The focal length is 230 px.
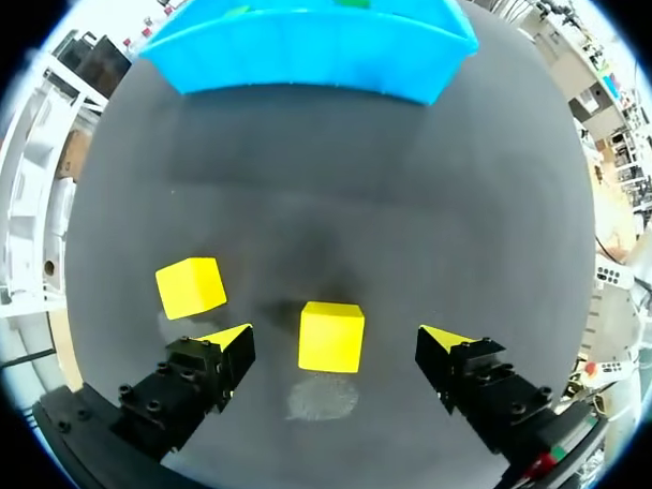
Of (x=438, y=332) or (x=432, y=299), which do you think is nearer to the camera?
(x=438, y=332)

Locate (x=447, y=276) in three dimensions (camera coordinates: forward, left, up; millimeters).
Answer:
(131, -79, -21)

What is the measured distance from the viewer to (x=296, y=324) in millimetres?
132

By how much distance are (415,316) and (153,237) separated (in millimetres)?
197

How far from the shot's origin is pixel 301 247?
5.29 inches

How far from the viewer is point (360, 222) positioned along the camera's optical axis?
0.134 metres

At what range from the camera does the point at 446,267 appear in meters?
0.131

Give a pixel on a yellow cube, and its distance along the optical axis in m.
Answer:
(331, 336), 0.101 m

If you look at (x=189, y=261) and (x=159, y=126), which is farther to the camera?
(x=159, y=126)

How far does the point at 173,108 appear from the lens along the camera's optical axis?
0.147m

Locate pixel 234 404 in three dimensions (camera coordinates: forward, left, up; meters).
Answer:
(0.128, 0.070, -0.120)

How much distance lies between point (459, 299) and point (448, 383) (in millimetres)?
81

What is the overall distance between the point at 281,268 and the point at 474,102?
214mm

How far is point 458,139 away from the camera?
137mm

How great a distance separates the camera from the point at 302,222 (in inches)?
5.32

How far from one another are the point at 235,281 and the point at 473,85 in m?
0.266

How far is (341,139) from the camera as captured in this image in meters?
0.138
